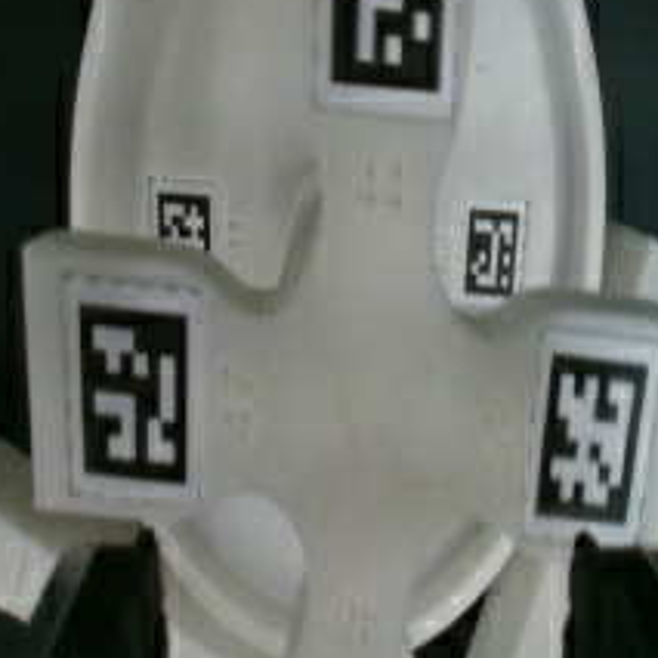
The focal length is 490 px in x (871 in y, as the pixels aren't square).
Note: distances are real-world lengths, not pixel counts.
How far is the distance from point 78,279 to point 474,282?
0.520 ft

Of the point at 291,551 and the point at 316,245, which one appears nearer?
the point at 316,245

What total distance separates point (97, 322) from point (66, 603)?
3.3 centimetres

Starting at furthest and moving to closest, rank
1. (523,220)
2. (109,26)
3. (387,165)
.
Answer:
(523,220) > (109,26) > (387,165)

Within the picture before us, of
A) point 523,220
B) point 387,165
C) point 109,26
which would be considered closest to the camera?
point 387,165

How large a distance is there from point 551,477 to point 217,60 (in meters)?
0.147

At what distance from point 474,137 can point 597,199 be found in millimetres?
49

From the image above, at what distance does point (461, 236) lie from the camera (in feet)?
0.667

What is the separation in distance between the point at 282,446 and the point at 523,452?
1.90 inches

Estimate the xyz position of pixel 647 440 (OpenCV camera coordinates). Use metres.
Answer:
(0.066, 0.013, 0.101)

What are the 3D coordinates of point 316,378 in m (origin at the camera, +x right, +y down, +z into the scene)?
(-0.002, 0.005, 0.093)

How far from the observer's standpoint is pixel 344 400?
9.4 centimetres

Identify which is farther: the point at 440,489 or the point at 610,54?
the point at 610,54

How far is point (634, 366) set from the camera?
0.098 meters

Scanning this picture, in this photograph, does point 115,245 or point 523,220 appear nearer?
point 115,245

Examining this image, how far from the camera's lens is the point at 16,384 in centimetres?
20.7

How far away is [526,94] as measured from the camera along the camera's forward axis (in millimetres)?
195

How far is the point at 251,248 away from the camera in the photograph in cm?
20.0

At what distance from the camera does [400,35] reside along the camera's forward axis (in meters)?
0.085

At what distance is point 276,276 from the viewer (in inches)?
7.94

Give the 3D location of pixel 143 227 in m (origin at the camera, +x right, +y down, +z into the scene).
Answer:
(-0.075, -0.023, 0.198)

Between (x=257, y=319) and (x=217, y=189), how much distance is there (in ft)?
0.374

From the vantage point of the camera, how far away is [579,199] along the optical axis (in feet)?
0.638
